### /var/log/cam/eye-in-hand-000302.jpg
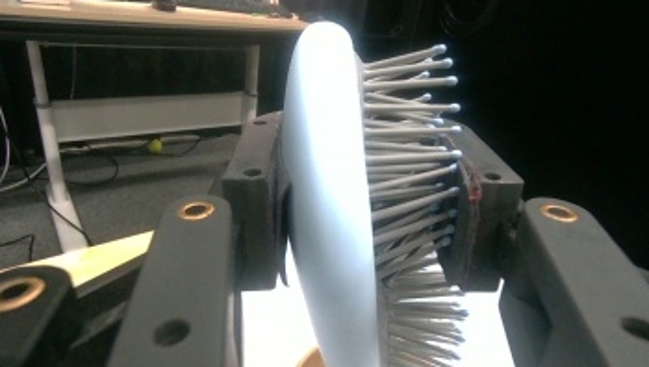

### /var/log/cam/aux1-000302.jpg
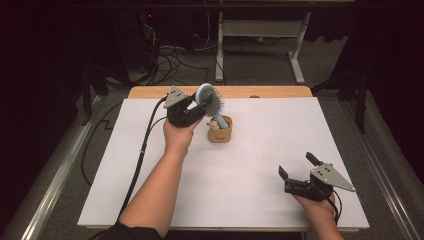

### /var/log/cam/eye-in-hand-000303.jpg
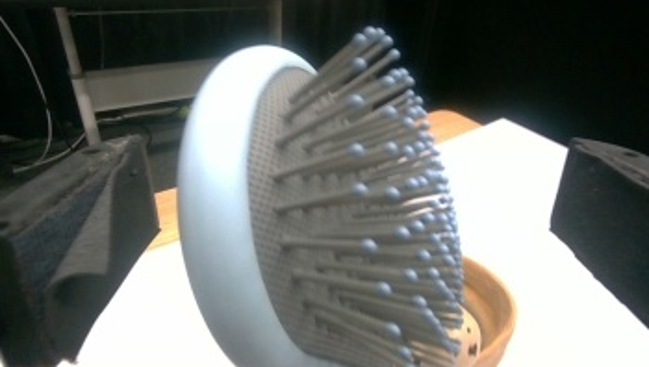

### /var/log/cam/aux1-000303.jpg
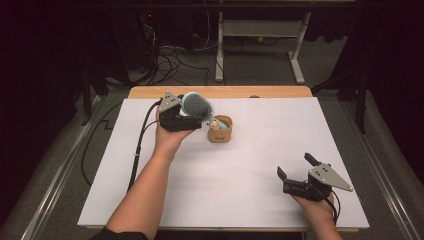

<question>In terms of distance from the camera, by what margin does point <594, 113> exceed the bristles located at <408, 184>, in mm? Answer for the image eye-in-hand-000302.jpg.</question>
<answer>945 mm</answer>
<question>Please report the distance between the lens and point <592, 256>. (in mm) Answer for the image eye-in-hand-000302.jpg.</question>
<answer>65 mm</answer>
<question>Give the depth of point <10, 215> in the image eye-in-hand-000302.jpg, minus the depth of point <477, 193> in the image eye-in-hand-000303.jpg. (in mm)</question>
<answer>987 mm</answer>
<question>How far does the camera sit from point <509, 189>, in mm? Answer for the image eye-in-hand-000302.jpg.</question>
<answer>83 mm</answer>
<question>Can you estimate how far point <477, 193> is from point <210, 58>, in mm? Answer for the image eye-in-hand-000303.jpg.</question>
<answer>1472 mm</answer>
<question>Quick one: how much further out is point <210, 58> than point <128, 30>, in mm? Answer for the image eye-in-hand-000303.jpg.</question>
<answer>214 mm</answer>
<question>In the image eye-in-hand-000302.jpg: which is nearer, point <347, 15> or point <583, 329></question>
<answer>point <583, 329></answer>
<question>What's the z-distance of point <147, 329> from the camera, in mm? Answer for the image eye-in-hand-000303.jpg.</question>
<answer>259 mm</answer>
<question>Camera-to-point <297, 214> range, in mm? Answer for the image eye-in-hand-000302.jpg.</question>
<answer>84 mm</answer>
